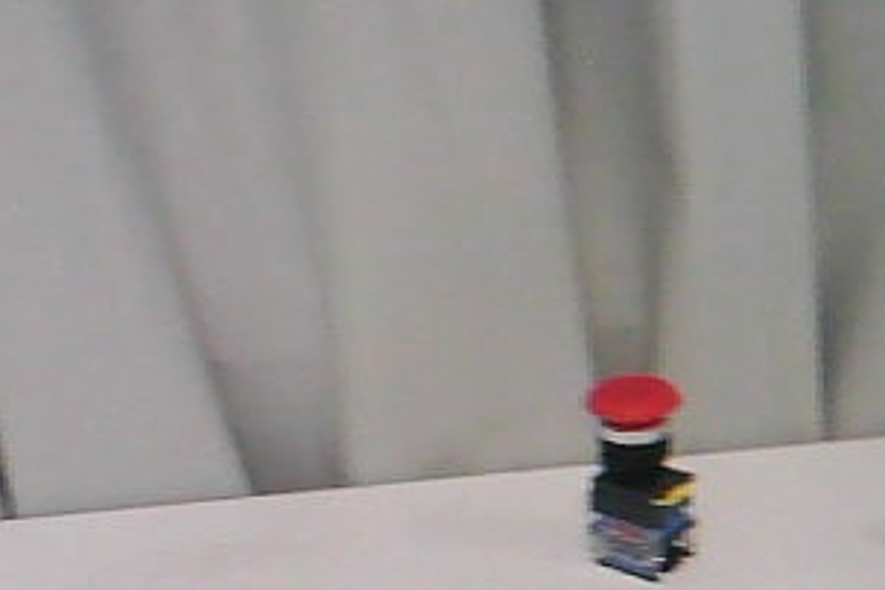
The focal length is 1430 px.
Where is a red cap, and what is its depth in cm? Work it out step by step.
Location: (632, 401)
Endpoints: (588, 401), (679, 401)
Size in the image = 679 − 588 = 91 px
Physical size ≈ 3.5 cm
Distance from the camera = focal length × physical size ÷ size in the image = 1430 × 3.5 ÷ 91 = 55.0 cm
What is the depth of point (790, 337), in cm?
66.1
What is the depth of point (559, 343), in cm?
65.4
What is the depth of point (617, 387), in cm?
56.5
